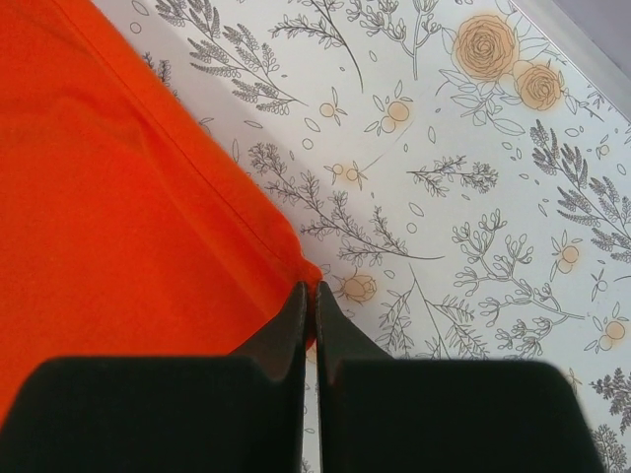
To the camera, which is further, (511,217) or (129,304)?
(511,217)

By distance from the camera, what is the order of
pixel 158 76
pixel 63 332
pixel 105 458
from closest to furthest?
1. pixel 105 458
2. pixel 63 332
3. pixel 158 76

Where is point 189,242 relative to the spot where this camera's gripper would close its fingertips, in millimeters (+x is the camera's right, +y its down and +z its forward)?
(-63, -18, 49)

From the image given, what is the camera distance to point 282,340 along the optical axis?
0.09 m

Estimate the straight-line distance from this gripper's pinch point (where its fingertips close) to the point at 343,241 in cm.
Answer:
8.5

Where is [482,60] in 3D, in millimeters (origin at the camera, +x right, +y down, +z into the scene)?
(100, -108, 230)

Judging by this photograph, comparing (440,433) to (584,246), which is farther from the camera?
(584,246)

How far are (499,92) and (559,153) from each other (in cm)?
5.3

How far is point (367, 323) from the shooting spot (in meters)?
0.23

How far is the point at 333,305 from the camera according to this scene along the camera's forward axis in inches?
4.62

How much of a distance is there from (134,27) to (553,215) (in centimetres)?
27.2

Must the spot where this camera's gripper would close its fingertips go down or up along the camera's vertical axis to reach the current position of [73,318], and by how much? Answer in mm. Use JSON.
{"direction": "down", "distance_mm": 21}

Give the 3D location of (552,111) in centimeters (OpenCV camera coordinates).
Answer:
(14.4, -7.9, 23.4)

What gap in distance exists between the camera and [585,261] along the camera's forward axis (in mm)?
239

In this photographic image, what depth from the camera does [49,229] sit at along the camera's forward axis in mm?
201

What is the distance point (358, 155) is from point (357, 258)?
2.40 inches

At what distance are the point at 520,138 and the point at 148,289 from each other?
230 millimetres

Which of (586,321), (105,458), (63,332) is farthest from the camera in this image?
(586,321)

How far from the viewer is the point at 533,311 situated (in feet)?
0.78

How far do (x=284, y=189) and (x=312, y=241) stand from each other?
1.36 inches

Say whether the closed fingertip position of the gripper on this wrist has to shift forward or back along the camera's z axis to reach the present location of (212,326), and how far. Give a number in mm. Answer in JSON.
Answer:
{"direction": "forward", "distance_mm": 47}

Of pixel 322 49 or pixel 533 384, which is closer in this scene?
pixel 533 384

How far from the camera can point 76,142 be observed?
0.20m

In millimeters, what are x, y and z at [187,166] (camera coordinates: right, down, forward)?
(-64, -37, 193)

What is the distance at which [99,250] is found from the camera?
0.20 metres

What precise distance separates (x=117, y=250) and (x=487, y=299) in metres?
0.21

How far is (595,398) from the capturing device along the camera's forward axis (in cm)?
24.4
